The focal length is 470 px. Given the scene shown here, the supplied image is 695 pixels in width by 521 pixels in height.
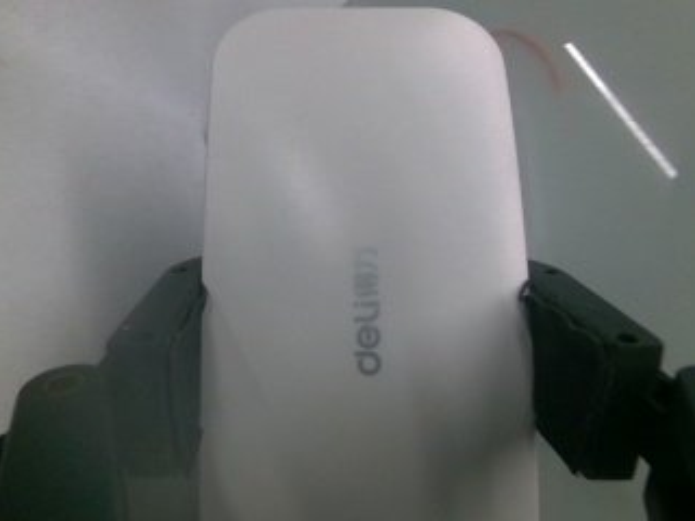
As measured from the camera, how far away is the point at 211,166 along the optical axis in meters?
0.08

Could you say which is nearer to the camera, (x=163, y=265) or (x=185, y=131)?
(x=163, y=265)

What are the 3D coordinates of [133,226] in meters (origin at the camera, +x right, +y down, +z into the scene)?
(-0.063, -0.010, 0.135)

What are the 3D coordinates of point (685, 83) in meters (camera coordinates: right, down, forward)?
(0.232, -0.122, 0.339)

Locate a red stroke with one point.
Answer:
[548,57]

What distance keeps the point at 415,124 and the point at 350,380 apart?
0.05 meters

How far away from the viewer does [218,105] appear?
8.4 centimetres

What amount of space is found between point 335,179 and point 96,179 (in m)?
0.09

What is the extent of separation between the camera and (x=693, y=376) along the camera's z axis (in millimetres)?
66

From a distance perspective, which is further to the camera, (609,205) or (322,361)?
(609,205)

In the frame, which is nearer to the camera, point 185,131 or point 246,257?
point 246,257

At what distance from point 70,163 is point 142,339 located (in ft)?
0.31

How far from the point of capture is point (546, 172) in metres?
0.31

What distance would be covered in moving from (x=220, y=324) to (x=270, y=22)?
0.06 m

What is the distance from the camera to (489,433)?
0.07 m

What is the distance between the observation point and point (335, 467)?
71mm

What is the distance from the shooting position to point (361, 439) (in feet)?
0.23

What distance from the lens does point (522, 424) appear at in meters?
0.08
